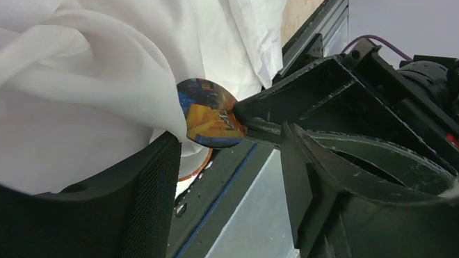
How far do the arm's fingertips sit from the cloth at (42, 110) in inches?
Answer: 3.6
